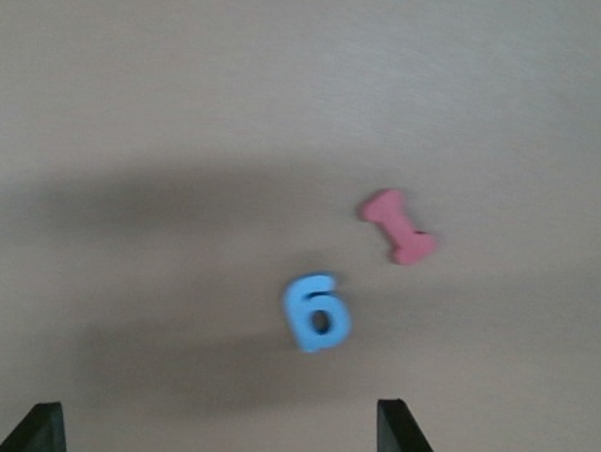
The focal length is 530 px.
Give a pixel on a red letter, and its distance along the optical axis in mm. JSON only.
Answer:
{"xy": [399, 224], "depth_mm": 227}

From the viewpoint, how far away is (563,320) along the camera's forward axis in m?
0.244

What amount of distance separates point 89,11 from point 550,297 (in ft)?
0.766

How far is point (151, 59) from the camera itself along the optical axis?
219 mm

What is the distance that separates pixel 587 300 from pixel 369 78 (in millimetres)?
136

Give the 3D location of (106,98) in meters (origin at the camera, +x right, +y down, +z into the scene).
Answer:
(-0.083, -0.055, 0.220)

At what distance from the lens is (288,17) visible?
0.218 metres

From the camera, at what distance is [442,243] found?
0.236 meters

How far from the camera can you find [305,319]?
23.3 cm

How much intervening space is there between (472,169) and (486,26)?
59 millimetres

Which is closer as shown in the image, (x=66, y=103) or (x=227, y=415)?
(x=66, y=103)

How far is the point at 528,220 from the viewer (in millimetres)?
236

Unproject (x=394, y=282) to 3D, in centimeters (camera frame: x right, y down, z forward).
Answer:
(4.1, 2.5, 23.9)

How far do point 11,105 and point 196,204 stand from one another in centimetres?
9.1

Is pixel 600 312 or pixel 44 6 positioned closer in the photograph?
pixel 44 6

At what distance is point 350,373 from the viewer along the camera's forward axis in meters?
0.245

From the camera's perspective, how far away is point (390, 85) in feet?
0.736
